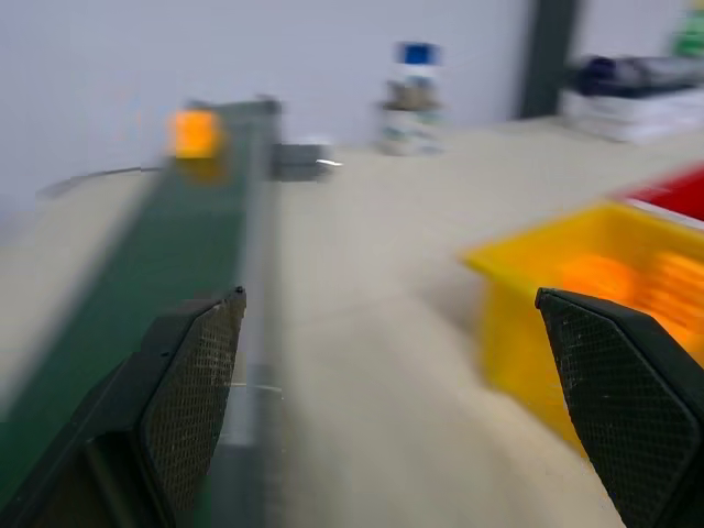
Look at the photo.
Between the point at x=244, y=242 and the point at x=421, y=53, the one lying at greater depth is the point at x=421, y=53.
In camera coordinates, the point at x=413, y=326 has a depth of 0.284m.
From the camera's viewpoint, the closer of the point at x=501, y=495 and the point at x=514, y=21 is the point at x=501, y=495.
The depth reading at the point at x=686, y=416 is 0.058m.
